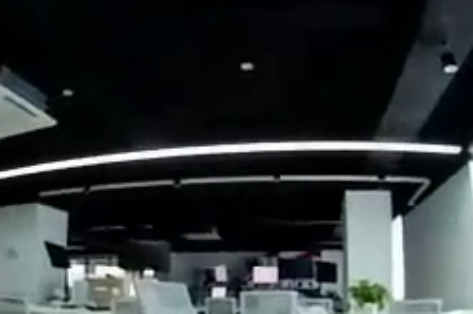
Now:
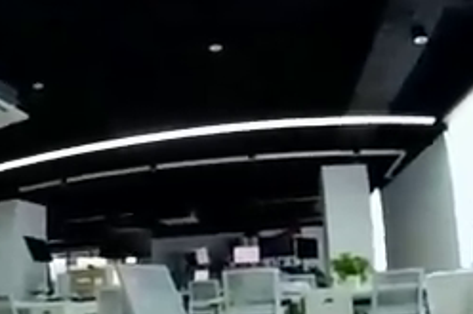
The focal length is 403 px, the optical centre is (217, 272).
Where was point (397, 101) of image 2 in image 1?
[424, 129]
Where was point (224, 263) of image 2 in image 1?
[242, 282]
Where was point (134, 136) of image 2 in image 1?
[159, 149]
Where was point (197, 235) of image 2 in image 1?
[217, 251]
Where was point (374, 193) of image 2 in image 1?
[396, 220]
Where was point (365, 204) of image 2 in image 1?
[386, 231]
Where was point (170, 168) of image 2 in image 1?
[194, 183]
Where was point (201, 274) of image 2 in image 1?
[218, 291]
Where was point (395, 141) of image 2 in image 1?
[420, 169]
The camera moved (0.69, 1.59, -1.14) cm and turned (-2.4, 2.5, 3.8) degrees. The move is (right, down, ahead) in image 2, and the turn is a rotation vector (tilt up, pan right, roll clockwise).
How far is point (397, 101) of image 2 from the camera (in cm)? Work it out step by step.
Same point in image 1: (424, 129)
Lens distortion: too large to triangulate
Depth ≈ 378.9 cm
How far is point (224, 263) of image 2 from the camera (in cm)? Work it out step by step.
Same point in image 1: (242, 282)
Lens distortion: small
Corrected for the turn = (242, 282) rotated by (2.4, -2.5, -3.8) degrees = (224, 264)
Disparity in y = 264 - 263 = 1 px, too small to triangulate
Depth ≈ 565.7 cm
